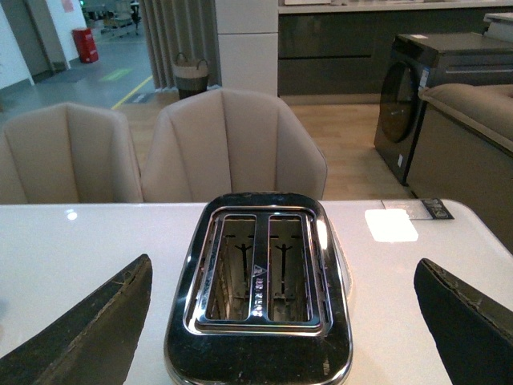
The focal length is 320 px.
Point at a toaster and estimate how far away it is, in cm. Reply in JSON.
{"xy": [259, 338], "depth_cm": 24.1}
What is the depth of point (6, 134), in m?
0.828
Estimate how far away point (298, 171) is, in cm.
88.1
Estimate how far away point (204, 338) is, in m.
0.243
